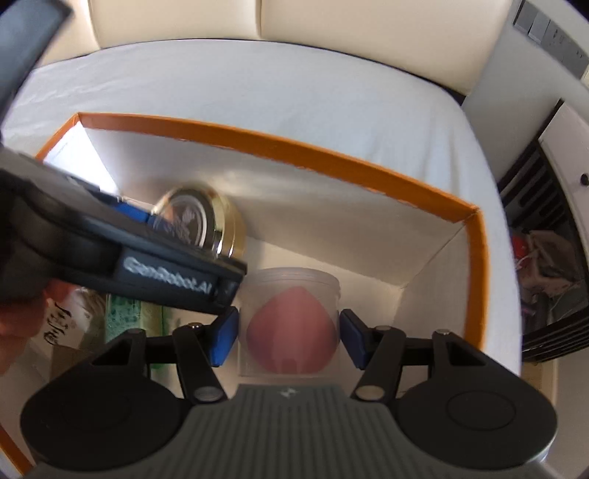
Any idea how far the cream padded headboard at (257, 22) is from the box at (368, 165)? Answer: About 512 mm.
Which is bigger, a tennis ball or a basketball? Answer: A basketball
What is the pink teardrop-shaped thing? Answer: It looks like a makeup sponge inside a clear plastic container.
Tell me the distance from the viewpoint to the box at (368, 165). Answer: About 126 mm.
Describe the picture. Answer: A black gripper with blue fingertips holds a clear container with a pink sponge over an open, orange-rimmed white box that has other items in it and sits on a pale sheet.
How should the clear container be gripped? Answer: Gently, by its sides
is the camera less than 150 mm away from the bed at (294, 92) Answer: No.
